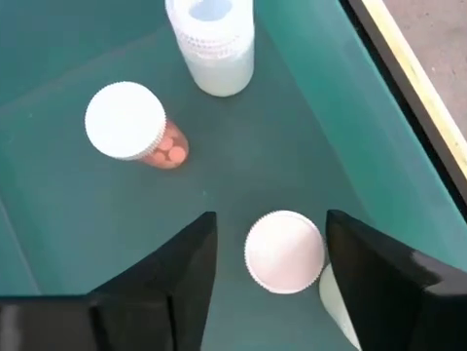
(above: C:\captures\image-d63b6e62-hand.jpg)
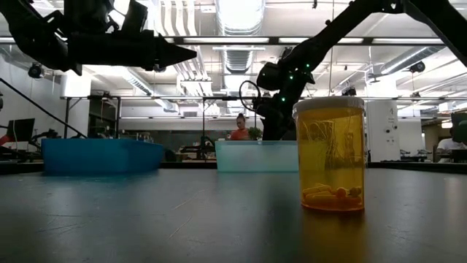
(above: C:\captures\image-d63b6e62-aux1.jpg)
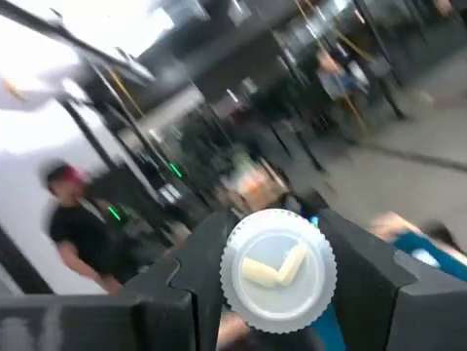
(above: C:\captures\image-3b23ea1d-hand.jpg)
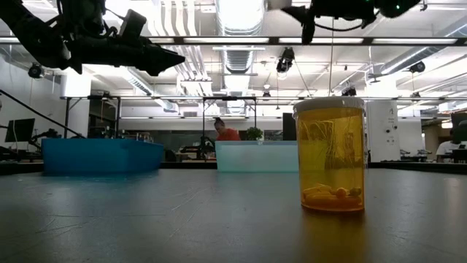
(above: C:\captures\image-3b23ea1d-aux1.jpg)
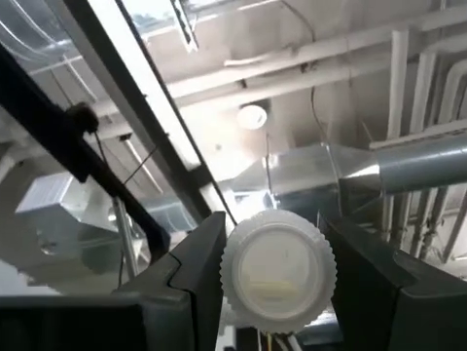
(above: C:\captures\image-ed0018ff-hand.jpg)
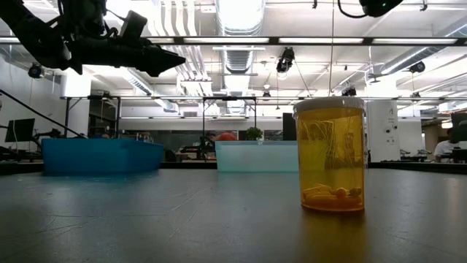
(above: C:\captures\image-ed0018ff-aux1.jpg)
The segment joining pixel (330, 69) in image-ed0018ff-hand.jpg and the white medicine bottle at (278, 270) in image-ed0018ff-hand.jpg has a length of 214.4 centimeters.
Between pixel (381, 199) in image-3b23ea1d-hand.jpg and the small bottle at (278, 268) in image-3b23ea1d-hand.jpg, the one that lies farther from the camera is pixel (381, 199) in image-3b23ea1d-hand.jpg.
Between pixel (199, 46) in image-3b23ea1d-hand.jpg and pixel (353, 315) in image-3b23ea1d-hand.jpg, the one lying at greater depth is pixel (199, 46) in image-3b23ea1d-hand.jpg.
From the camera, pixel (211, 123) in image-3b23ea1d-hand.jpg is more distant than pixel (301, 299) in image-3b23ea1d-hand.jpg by 417.4 centimeters.
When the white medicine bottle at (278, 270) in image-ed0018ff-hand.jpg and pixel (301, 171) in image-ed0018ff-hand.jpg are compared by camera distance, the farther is pixel (301, 171) in image-ed0018ff-hand.jpg.
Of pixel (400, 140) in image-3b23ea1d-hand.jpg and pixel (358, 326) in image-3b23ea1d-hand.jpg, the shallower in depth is pixel (358, 326) in image-3b23ea1d-hand.jpg.
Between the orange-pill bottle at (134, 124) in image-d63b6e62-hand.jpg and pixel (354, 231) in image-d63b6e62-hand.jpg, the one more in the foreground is pixel (354, 231) in image-d63b6e62-hand.jpg.
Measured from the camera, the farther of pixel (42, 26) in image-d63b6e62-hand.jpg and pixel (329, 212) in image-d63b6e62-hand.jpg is pixel (42, 26) in image-d63b6e62-hand.jpg.
